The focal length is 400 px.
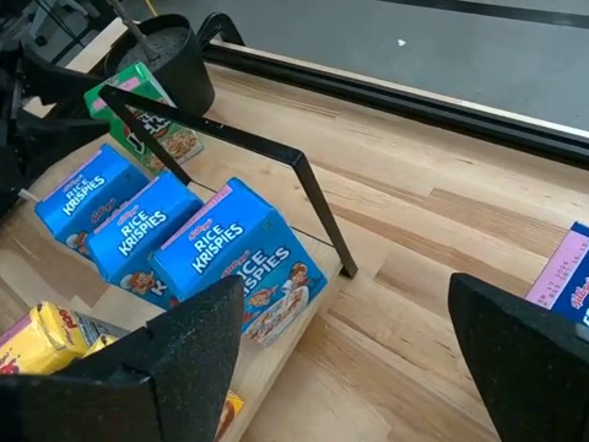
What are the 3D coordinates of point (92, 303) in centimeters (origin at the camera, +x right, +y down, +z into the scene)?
(-22.6, 9.3, 45.6)

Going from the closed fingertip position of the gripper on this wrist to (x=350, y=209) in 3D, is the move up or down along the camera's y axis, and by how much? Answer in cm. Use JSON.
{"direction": "up", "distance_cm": 3.1}

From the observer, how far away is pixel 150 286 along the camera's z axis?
10.60 inches

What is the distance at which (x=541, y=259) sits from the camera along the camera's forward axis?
1.070 feet

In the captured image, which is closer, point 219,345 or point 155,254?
point 219,345

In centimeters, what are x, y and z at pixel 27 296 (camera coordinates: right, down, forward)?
(-32.2, 9.1, 49.3)

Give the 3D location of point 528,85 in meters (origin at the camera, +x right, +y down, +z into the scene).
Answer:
(0.899, -0.521, 1.481)

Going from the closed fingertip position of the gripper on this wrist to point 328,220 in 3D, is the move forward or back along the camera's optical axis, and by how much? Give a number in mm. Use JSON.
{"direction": "forward", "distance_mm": 175}

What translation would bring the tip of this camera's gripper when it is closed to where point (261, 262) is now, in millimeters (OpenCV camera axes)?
(-36, 7, 143)

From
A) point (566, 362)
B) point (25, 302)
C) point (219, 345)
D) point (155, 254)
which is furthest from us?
point (25, 302)

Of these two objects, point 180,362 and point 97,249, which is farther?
point 97,249

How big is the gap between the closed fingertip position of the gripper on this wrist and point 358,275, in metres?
0.27

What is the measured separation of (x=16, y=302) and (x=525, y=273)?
22.05 inches

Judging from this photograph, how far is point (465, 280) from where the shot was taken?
96 mm

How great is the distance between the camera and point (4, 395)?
0.118 ft

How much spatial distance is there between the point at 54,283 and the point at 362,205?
379 mm

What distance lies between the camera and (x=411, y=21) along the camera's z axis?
1.88 m

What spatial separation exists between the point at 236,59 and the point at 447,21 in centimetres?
160.8

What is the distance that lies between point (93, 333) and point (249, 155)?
0.927 feet

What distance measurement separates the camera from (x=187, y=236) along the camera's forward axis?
0.23 m

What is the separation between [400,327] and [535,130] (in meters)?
0.23

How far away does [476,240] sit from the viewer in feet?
1.16

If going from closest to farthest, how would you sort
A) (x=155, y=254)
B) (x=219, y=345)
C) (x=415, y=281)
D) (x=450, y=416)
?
(x=219, y=345) → (x=155, y=254) → (x=450, y=416) → (x=415, y=281)

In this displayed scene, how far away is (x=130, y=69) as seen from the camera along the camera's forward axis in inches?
17.20

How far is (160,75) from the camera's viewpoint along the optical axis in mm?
491

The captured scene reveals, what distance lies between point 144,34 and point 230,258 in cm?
44.9
